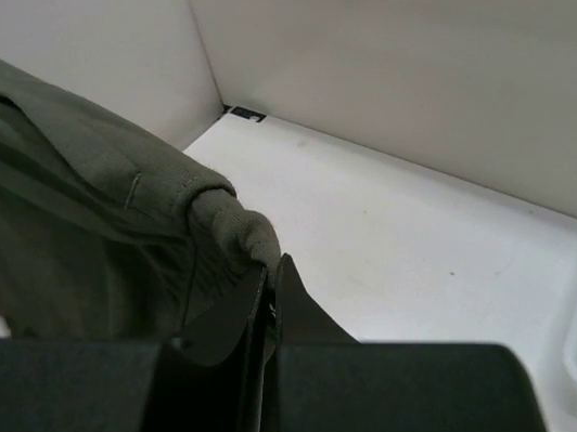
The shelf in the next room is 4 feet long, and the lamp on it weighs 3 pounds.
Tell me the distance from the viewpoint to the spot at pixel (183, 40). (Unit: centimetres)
103.3 cm
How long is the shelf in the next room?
The shelf in the next room is 4 feet long.
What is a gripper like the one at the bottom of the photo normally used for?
It is normally used for grasping and holding objects.
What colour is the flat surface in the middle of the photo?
White
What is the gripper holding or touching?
The gripper is pinching a piece of dark olive-green fabric.
